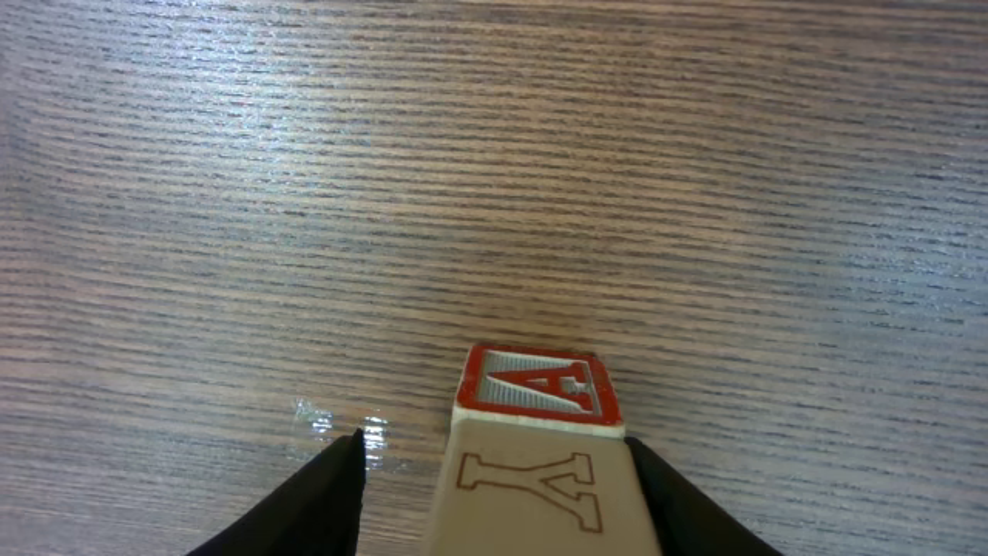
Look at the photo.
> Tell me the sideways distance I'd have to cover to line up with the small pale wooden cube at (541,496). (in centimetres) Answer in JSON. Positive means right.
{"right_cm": 0.8}
